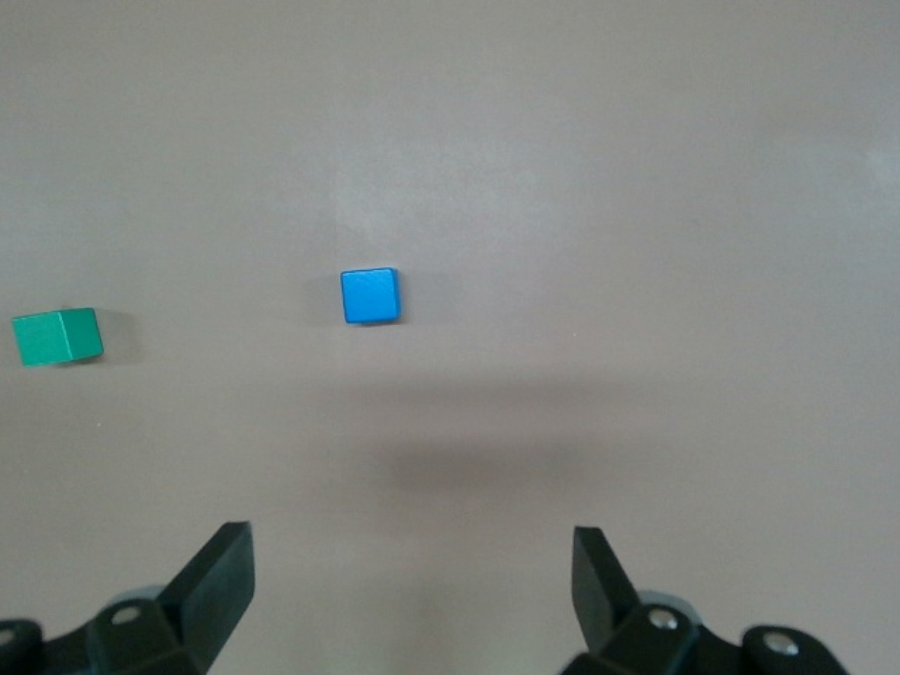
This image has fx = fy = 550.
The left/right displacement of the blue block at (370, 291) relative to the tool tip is 2.5 in to the left.
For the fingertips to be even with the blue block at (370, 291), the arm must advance 14.4 in.
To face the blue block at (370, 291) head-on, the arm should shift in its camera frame up.
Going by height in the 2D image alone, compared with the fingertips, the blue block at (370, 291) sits higher.
